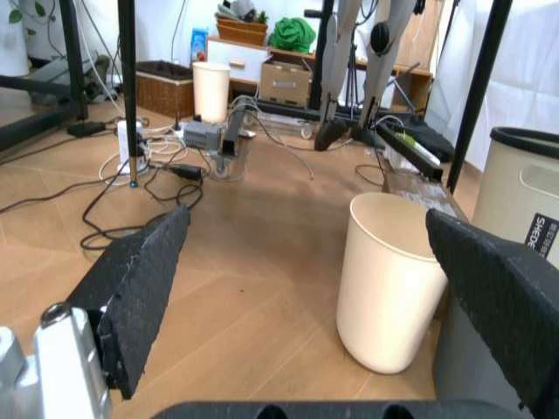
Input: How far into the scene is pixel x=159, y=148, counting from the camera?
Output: 5 feet.
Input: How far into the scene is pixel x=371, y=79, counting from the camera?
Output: 4 feet.
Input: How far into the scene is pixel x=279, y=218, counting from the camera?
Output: 4 feet.
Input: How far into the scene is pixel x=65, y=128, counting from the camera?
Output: 5 feet.
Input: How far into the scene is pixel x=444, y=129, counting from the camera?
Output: 7 feet.
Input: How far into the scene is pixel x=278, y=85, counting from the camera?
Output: 7 feet.
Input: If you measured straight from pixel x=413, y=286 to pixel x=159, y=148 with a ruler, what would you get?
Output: Looks like 4 feet.
